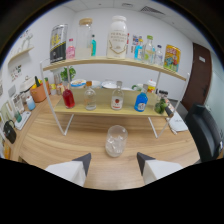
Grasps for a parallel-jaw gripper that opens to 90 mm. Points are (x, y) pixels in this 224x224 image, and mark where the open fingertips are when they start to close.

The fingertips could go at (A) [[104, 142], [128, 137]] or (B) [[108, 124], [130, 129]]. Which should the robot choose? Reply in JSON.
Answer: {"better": "A", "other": "misses"}

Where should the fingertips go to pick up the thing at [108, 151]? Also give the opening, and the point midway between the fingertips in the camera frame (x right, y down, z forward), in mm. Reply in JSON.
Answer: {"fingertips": [[104, 135], [129, 140]], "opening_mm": 84, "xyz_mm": [16, 83, 276]}

